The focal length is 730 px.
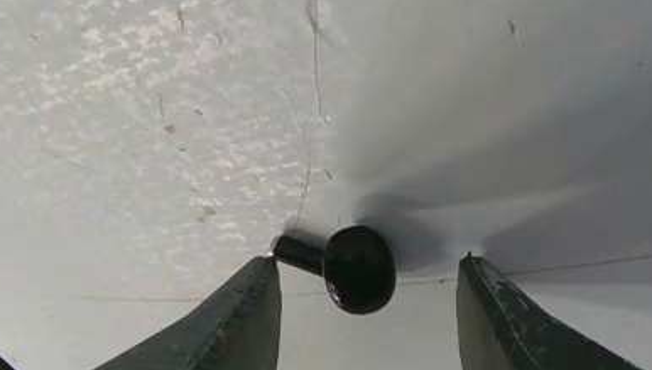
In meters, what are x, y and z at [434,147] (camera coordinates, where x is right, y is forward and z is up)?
(0.020, 0.130, 0.007)

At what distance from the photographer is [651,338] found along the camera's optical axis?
141 mm

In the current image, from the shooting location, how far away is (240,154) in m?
0.155

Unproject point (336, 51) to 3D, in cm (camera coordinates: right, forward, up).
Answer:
(0.2, 12.5, 2.3)

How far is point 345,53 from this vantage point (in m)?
0.124

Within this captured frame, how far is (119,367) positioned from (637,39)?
0.082 m

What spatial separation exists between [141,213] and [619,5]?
0.130m

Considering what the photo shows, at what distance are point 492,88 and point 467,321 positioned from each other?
0.143 ft

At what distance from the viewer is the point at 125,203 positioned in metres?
0.188

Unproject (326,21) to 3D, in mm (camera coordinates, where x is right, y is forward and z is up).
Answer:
(0, 121, 27)

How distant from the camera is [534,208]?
0.130m

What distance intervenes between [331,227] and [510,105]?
56 millimetres

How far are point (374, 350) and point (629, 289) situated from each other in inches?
2.91

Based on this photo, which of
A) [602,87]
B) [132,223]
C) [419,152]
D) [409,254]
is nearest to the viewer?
[602,87]

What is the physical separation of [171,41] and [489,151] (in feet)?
0.207

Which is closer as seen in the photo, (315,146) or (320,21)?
(320,21)

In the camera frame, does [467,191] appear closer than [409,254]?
Yes

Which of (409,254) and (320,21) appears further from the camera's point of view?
(409,254)

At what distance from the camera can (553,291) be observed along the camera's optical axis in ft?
0.471

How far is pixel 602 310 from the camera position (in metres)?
0.141

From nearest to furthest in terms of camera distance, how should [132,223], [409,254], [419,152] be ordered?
[419,152] < [409,254] < [132,223]

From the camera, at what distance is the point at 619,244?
0.128 metres

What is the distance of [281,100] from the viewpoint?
139 mm
